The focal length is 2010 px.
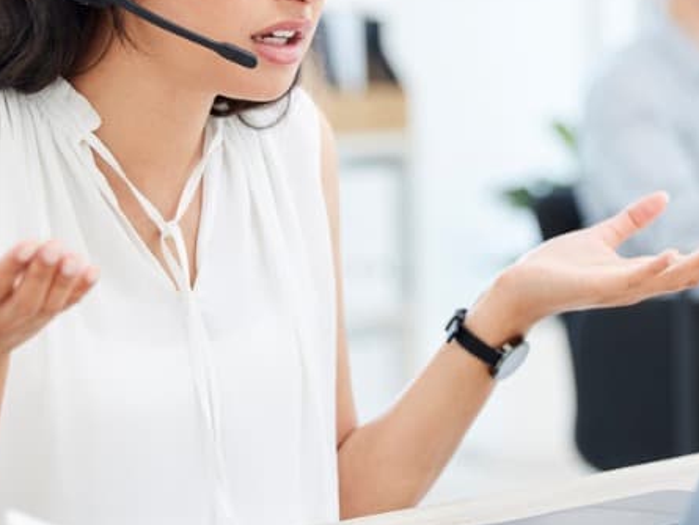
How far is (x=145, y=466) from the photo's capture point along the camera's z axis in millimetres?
1605

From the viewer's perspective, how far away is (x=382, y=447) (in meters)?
1.76

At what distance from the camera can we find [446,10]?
18.6 feet

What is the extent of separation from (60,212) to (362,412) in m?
3.47

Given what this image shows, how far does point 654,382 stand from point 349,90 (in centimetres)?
150

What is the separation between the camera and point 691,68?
4.04 m

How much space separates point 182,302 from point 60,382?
0.14 meters

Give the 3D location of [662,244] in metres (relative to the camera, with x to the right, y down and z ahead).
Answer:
(0.58, -0.03, 3.74)

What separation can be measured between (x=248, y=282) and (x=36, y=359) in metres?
0.23

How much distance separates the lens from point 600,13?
611 centimetres

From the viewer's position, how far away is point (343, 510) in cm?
180

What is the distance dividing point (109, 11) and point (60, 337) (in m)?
0.29

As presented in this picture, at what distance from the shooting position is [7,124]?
64.2 inches

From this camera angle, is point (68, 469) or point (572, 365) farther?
point (572, 365)

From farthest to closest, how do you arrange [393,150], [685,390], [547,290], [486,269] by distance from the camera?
[486,269], [393,150], [685,390], [547,290]

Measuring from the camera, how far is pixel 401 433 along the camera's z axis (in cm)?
174

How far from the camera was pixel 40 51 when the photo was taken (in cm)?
166

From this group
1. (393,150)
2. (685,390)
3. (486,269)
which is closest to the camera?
(685,390)

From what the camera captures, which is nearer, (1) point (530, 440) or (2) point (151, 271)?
(2) point (151, 271)

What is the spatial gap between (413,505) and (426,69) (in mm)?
3927

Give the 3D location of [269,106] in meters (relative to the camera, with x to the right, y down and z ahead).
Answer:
(-0.07, -0.14, 1.84)

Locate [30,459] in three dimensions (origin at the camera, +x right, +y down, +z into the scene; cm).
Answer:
(-25, 15, 157)

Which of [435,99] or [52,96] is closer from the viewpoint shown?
[52,96]
